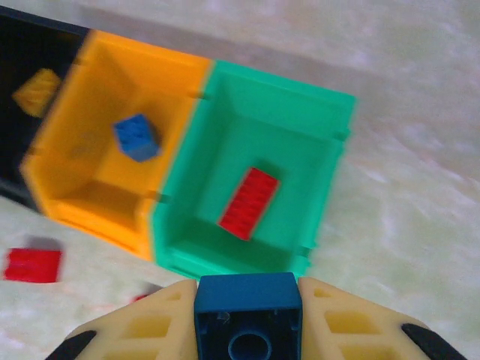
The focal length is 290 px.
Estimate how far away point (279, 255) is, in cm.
27.7
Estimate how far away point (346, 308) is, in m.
0.070
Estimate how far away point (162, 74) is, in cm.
28.3
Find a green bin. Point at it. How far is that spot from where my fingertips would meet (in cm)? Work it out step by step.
Where the fingertips would meet: pixel (247, 294), depth ≈ 9.3 cm
Green bin: pixel (285, 127), depth ≈ 29.9 cm
Forward = object depth - fingertip depth = 29.9 - 9.3 = 20.6 cm
Right of the fingertips ≈ 4.2 cm
Down from the fingertips ≈ -9.0 cm
Distance = sqrt(forward^2 + right^2 + down^2) = sqrt(20.6^2 + 4.2^2 + (-9.0)^2) = 22.9 cm
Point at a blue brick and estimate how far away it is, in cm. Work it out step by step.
Pixel: (248, 322)
Opposite edges: (194, 316), (301, 316)
Span in the image = 301 - 194 = 107 px
True span ≈ 2.7 cm
Distance from the camera = focal length * true span / span in the image = 290 * 2.7 / 107 = 7.3 cm
